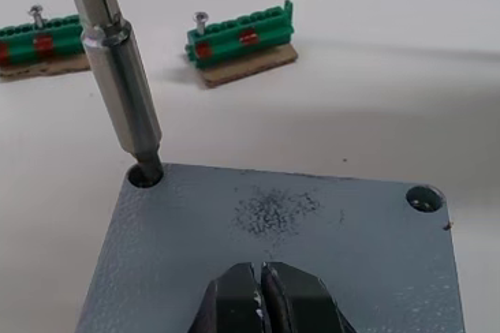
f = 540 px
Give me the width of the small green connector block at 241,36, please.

1.5 cm

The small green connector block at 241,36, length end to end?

4.8 cm

